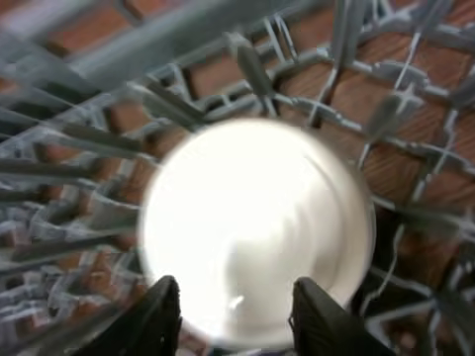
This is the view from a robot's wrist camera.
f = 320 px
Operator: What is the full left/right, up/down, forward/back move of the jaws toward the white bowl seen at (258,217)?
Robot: 0.010 m right / 0.002 m up / 0.040 m forward
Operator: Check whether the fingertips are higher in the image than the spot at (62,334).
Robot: yes
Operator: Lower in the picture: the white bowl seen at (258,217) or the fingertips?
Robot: the fingertips
